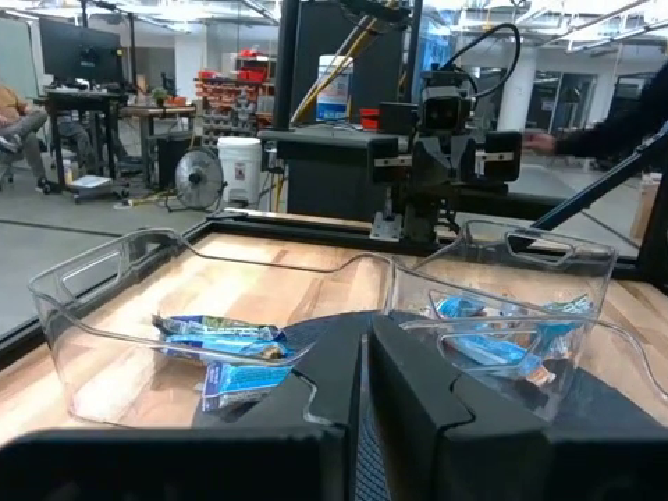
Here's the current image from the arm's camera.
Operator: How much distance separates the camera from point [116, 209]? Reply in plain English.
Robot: 2.89 metres or so.
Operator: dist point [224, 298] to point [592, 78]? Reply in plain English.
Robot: About 3.55 metres, straight-line.
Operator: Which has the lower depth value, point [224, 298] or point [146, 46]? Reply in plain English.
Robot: Looks like point [224, 298].
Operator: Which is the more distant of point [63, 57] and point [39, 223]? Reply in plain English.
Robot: Point [63, 57] is farther.
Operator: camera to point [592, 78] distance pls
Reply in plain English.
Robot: 3.17 metres, roughly.
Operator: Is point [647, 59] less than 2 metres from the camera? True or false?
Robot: False
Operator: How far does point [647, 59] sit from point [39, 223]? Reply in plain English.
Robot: That's roughly 4.10 metres.
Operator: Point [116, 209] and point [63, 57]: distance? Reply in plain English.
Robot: It's about 1.21 metres.
